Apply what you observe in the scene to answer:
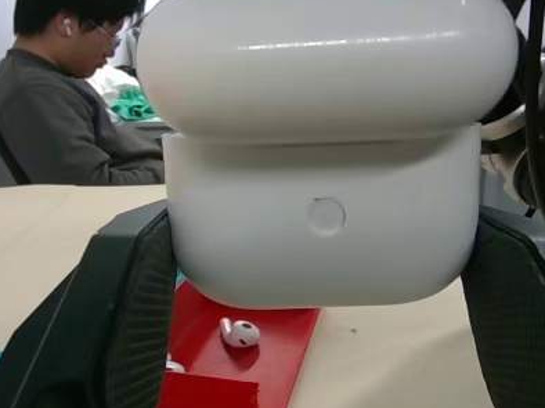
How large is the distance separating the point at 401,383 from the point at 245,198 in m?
0.24

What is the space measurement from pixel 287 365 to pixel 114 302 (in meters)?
0.25

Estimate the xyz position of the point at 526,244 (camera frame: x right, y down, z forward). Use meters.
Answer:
(0.035, 0.006, 0.076)

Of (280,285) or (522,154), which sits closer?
(280,285)

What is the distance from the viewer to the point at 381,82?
7.2 cm

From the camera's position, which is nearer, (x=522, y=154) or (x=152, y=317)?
(x=152, y=317)

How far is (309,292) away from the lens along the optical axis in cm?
9.0

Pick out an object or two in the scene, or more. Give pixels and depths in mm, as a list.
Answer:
- case (324,134): 77 mm
- person (68,71): 1001 mm
- red tray (234,396): 228 mm

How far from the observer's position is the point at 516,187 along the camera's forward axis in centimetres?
35.1

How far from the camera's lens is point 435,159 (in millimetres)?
82

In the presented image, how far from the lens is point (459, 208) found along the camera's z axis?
0.277 ft

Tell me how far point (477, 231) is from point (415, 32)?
36 millimetres

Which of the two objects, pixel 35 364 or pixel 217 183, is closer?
pixel 35 364

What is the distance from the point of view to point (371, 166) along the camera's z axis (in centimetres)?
8.2

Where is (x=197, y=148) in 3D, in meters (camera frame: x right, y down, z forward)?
(-0.012, -0.009, 0.085)

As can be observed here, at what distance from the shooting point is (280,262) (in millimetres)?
87

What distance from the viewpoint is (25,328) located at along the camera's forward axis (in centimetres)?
6.6
